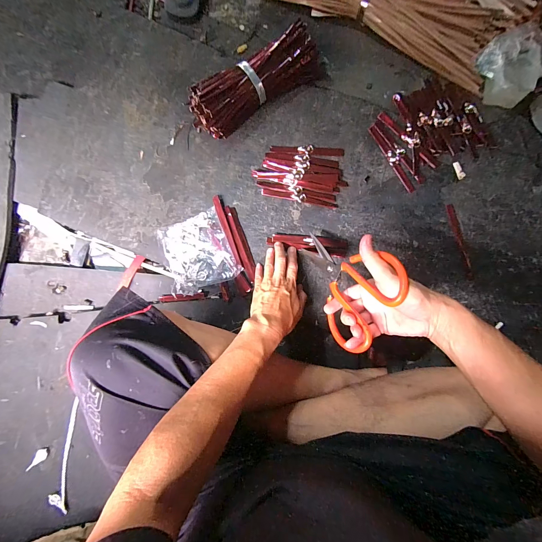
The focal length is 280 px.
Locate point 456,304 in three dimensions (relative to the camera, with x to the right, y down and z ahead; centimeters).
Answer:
(21.3, 3.9, 32.1)

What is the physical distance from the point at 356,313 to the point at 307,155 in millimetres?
311

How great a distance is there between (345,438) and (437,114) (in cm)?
57.0

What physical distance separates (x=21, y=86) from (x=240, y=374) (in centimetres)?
70.3

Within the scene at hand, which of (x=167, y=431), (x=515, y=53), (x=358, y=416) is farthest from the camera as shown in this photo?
(x=515, y=53)

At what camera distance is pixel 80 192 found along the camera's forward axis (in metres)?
0.54

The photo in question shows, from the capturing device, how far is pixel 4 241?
545 millimetres

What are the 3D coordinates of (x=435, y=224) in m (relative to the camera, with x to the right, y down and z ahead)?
(0.302, -0.085, 0.510)

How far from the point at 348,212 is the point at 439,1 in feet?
1.50

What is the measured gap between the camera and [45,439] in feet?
1.61

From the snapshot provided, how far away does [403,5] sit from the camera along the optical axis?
55.3 centimetres

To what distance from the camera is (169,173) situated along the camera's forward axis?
0.54 metres

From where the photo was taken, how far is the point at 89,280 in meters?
0.53

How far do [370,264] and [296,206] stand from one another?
0.709ft

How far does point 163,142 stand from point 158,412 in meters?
0.47

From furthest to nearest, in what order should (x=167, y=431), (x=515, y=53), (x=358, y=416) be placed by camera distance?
(x=515, y=53) > (x=358, y=416) > (x=167, y=431)

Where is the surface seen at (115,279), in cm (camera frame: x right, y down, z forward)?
(-30.1, 1.7, 53.8)

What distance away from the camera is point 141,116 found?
1.773ft

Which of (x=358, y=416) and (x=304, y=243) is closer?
(x=358, y=416)

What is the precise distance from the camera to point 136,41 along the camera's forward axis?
0.55 meters

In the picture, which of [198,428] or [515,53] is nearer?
[198,428]

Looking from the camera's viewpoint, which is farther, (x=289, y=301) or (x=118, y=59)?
(x=118, y=59)

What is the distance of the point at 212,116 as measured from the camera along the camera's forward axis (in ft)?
1.64
